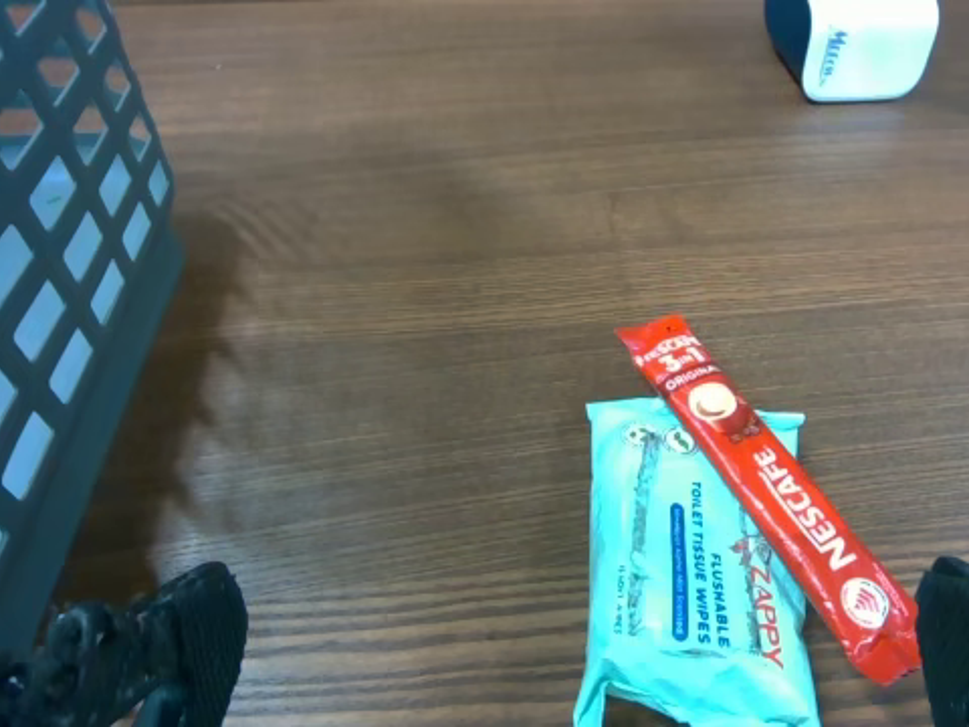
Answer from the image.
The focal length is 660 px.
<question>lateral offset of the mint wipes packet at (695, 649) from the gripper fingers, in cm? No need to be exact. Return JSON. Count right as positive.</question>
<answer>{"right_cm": 3}</answer>
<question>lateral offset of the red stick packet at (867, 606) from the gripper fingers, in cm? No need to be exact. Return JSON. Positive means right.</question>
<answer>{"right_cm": 9}</answer>
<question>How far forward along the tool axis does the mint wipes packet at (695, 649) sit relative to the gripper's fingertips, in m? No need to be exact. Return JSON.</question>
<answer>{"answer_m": 0.06}</answer>
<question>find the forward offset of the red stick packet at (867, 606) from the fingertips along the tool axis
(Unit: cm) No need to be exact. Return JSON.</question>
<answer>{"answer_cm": 8}</answer>
